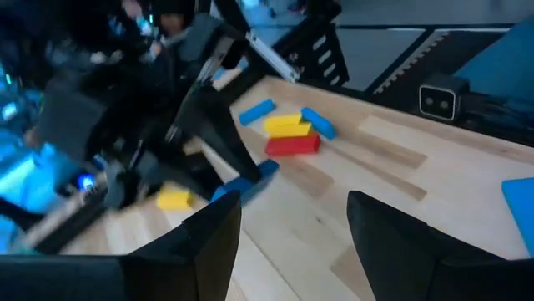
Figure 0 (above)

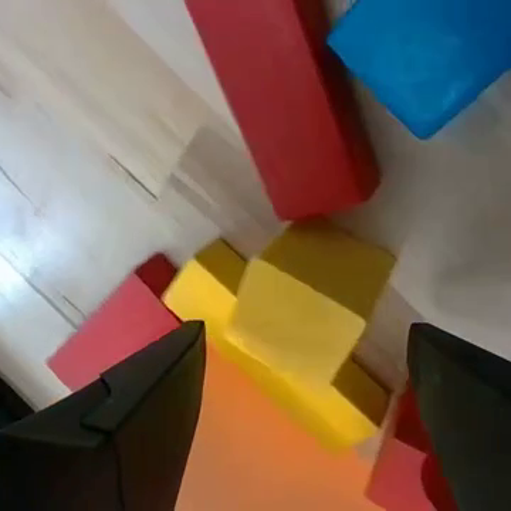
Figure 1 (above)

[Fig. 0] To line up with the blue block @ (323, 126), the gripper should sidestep right.
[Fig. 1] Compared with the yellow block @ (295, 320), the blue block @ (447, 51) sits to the right in the photo.
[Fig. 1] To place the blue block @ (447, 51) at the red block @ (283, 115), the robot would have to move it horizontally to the left in the image.
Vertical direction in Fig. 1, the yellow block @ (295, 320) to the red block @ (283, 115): up.
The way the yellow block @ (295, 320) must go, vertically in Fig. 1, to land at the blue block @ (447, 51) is up.
